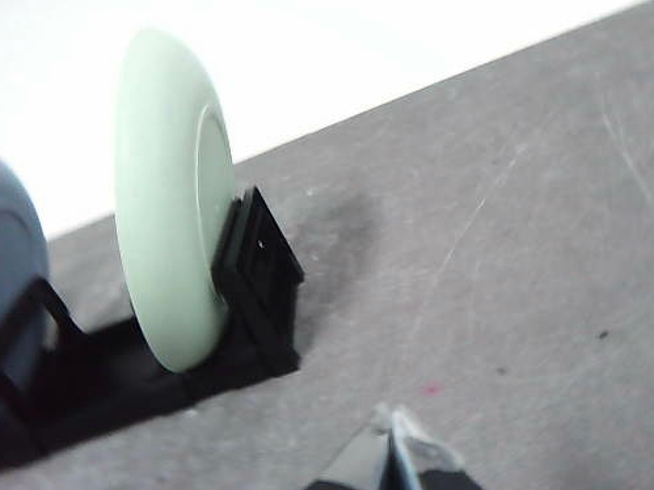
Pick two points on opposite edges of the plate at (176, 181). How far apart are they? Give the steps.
Real span ≈ 18.0 cm
Edges: (174, 39), (174, 371)
Apparent span = 371 - 39 = 332 px
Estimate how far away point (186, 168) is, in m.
0.29
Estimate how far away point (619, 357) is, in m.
0.28
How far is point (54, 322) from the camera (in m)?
0.46
